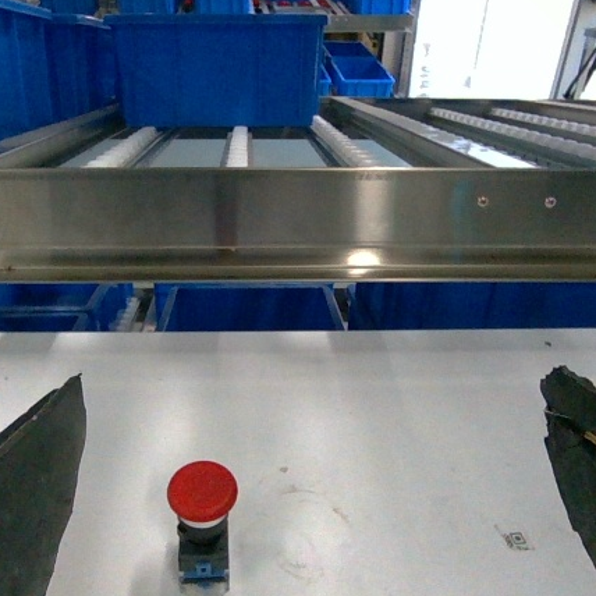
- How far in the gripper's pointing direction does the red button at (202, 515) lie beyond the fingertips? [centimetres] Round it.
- around 11 cm
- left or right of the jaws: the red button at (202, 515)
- left
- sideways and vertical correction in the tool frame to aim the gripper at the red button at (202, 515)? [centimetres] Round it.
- left by 4 cm, down by 18 cm
